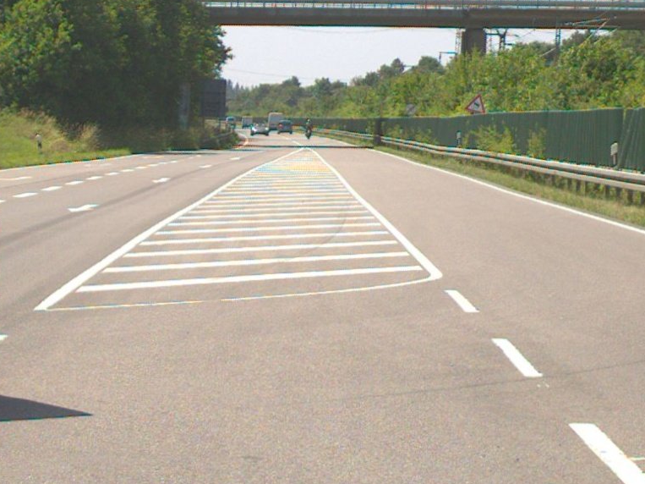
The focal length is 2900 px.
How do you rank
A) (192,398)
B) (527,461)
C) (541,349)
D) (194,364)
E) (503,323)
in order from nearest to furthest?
(527,461) → (192,398) → (194,364) → (541,349) → (503,323)

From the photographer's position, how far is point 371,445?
13768 millimetres

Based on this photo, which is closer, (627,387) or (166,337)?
(627,387)

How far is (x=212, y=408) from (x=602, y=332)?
6511 millimetres

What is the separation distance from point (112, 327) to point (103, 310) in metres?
2.08

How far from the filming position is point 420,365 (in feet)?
60.0

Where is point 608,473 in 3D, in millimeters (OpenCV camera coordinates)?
(1250, 1004, 12687)

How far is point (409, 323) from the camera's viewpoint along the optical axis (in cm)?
2198

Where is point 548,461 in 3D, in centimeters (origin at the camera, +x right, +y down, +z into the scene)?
(103, 99, 1320)

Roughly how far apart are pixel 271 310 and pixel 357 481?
11049 mm

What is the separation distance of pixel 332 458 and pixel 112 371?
15.8 feet

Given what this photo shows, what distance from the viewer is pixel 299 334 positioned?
68.5ft

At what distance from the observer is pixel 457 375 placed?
58.2 feet

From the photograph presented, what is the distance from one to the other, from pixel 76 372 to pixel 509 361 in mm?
2895

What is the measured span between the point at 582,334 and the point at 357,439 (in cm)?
730

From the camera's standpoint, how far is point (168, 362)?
18451mm

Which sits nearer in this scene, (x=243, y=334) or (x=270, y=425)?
(x=270, y=425)

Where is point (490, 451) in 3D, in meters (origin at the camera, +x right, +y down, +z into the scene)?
(0.79, 0.97, 13.58)

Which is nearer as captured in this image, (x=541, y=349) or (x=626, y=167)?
(x=541, y=349)

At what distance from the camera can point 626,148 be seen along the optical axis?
60223 mm

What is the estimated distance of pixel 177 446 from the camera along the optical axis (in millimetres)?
13673

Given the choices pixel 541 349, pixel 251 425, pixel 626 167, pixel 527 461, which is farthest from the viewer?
pixel 626 167

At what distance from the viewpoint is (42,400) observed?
625 inches
